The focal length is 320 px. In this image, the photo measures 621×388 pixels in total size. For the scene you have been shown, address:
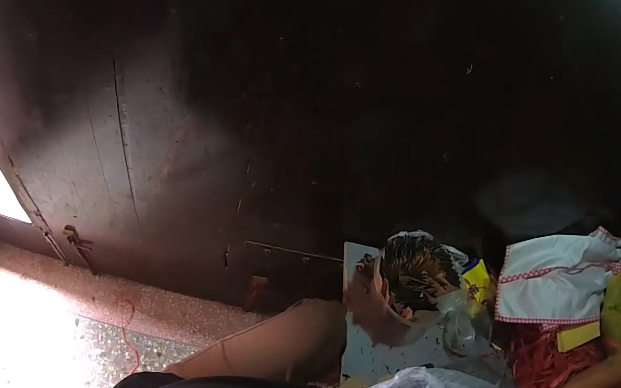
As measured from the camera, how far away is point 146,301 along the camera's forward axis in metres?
0.926

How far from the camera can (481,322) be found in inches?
23.84

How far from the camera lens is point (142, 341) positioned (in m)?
0.835

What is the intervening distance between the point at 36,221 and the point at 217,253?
57.0cm

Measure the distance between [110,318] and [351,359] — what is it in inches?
31.89

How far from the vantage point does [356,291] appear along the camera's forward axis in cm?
58.3

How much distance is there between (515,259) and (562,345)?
0.763 feet

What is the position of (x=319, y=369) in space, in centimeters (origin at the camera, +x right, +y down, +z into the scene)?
(1.5, 26.7, 43.9)

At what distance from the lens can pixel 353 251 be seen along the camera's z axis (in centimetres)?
63.7

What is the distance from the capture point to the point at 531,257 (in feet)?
1.905

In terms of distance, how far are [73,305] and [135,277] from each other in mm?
262

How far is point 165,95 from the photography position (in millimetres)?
392

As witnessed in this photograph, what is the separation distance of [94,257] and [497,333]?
44.38 inches

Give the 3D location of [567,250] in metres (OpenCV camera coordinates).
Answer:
(0.586, 0.105, 0.547)

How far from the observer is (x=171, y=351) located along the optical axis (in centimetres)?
85.3

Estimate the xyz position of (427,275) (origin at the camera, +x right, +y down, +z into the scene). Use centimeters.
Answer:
(19.9, 13.4, 50.6)

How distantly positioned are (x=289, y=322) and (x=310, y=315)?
37mm

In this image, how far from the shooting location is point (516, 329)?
1.831 feet
